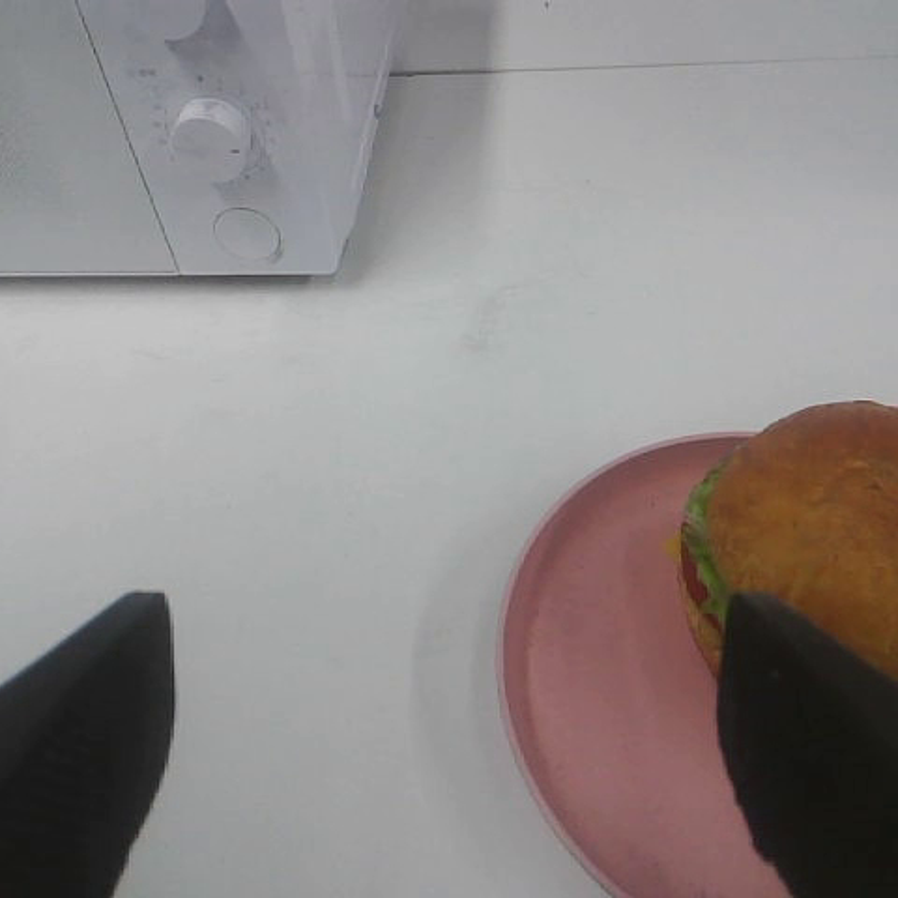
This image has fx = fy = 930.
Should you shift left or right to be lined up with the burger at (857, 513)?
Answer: Going by the photo, right.
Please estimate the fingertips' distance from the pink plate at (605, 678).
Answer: 264 mm, roughly.
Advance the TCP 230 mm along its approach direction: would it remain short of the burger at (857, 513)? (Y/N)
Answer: N.
